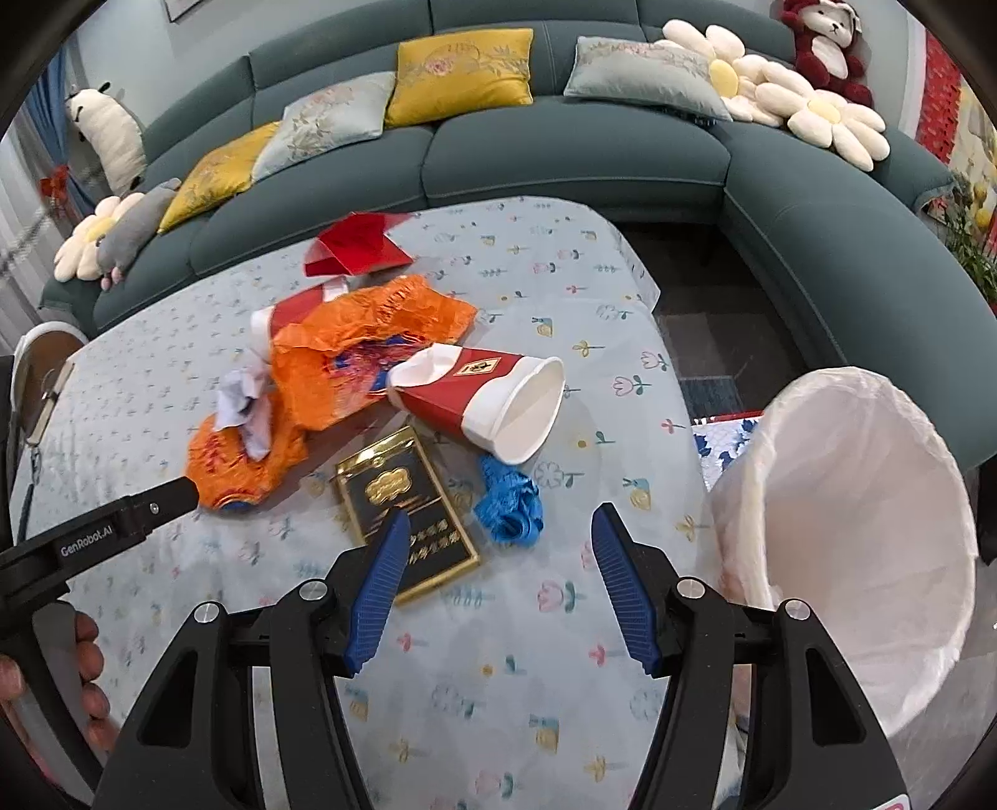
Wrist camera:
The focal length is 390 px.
width (the blue crumpled wad) = 32 mm
range to the flowery worktop = 157 mm
